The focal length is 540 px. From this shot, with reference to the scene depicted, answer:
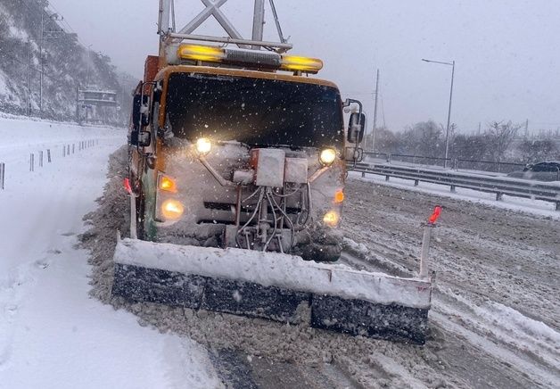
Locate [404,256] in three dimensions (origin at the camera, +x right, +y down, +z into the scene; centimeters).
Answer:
(201, 100, 868)

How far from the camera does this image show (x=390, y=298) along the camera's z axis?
448cm

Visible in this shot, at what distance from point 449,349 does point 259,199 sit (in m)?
2.23

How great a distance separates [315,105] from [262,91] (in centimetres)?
62

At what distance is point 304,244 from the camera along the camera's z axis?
5.84 metres

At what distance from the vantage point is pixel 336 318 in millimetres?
4590

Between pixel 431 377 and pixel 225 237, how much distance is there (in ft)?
7.74

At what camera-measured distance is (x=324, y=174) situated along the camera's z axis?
584 centimetres

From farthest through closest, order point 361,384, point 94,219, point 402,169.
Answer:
point 402,169 → point 94,219 → point 361,384

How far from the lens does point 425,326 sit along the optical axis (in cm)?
453

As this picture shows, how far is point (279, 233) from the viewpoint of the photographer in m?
5.52

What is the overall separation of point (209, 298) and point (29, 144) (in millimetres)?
25543

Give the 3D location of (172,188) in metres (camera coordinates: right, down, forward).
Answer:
(-1.09, -0.06, 5.44)

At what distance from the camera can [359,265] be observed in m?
7.88

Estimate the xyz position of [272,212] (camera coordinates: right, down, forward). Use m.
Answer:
(-0.08, 0.19, 5.50)

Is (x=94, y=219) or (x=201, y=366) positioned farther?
(x=94, y=219)

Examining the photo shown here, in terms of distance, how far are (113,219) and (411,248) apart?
5177 mm

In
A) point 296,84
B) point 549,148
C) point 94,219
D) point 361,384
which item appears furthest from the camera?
point 549,148

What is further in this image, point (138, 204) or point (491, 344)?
point (138, 204)

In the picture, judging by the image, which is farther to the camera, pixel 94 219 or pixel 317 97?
pixel 94 219

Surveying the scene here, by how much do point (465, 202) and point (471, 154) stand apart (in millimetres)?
30054

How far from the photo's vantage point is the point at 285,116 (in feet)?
19.7

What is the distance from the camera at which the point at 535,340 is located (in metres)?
5.21
